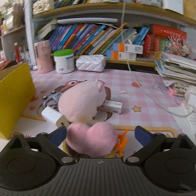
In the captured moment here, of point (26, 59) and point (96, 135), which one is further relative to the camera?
point (26, 59)

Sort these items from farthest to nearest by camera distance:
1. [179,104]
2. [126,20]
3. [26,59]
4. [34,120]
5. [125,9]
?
[26,59]
[126,20]
[125,9]
[179,104]
[34,120]

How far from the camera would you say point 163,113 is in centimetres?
26.3

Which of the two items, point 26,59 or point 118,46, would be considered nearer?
point 118,46

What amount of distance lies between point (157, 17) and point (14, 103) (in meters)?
0.72

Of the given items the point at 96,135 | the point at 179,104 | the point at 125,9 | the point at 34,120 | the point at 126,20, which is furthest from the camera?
the point at 126,20

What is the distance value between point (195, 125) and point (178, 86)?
0.510 feet

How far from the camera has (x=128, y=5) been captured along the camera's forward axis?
0.35 metres

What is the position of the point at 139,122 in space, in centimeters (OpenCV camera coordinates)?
(9.4, 5.7, 24.3)

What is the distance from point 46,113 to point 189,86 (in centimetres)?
41.7

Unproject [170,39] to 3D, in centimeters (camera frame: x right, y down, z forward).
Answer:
(36.3, -30.0, 42.2)

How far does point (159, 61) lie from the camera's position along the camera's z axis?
423 millimetres

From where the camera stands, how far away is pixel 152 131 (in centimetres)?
21.9

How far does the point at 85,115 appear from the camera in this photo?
0.21 metres

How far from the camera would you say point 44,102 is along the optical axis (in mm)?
255

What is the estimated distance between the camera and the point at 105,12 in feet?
1.58

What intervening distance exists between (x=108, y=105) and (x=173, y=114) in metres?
0.18

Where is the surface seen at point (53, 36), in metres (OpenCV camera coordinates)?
(-0.268, -0.367, 0.562)

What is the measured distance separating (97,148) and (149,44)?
0.56 meters

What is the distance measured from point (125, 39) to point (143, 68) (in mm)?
175

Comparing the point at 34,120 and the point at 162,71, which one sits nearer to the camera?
the point at 34,120

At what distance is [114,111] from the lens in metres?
0.27

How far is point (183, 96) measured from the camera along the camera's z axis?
0.32 metres
